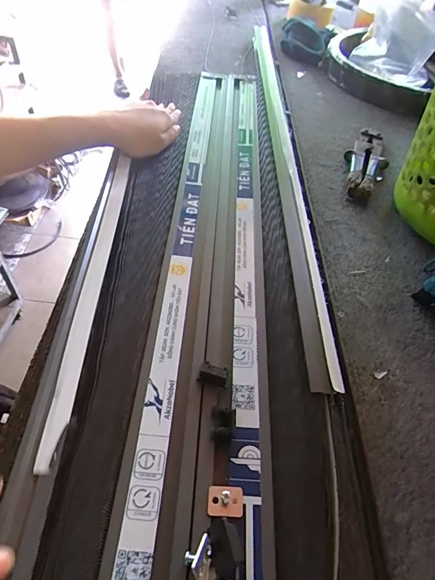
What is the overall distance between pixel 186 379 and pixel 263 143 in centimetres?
37.6

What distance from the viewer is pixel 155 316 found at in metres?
0.308

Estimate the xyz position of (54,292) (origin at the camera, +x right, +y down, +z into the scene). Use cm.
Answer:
(-72.4, 1.3, 161.8)

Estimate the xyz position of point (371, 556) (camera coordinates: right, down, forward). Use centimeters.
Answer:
(9.9, 17.0, 23.3)

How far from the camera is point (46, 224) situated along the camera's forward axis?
1.835 m

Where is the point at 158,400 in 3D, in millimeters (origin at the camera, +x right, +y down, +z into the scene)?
(-42, 79, 261)

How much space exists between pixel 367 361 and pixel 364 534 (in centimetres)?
13.1

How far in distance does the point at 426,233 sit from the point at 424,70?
431mm

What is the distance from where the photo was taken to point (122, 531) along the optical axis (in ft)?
0.688

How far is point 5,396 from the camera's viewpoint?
39.0cm

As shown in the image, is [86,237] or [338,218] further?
[338,218]

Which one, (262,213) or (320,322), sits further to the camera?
(262,213)

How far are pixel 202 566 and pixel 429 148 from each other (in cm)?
42.2

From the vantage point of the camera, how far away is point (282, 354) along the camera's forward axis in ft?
0.952

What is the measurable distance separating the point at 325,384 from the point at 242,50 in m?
0.749

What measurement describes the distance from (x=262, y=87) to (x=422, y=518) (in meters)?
0.623

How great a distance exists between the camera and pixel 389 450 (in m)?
0.270

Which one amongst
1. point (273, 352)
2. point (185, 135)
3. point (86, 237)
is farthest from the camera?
point (185, 135)

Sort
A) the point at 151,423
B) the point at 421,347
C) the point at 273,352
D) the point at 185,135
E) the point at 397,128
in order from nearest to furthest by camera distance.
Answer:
the point at 151,423, the point at 273,352, the point at 421,347, the point at 185,135, the point at 397,128

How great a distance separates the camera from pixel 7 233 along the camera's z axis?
1731 mm

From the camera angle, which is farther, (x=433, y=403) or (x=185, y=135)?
(x=185, y=135)

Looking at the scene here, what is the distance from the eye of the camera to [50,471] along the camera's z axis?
22.4cm

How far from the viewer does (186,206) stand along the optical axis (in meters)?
0.404
